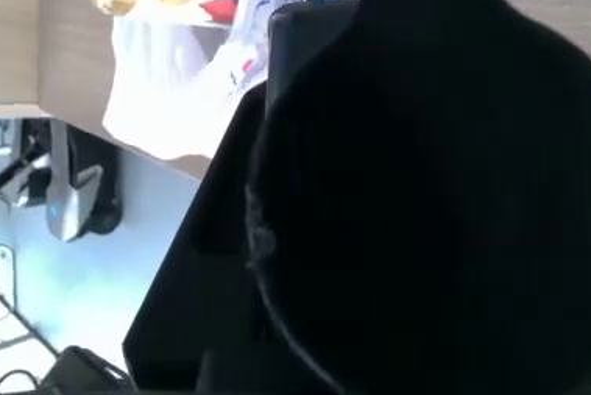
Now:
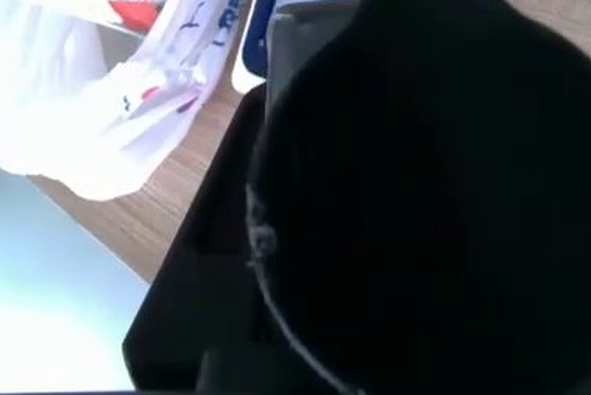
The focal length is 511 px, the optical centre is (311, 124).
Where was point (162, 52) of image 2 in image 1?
[248, 29]
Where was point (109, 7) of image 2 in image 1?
[201, 8]
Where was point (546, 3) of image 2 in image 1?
out of view
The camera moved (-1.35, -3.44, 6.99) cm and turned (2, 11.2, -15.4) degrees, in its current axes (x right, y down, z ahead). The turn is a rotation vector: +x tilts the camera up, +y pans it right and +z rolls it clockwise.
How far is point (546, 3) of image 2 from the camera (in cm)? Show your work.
In image 1: out of view, so can't triangulate
Estimated depth: about 26.6 cm
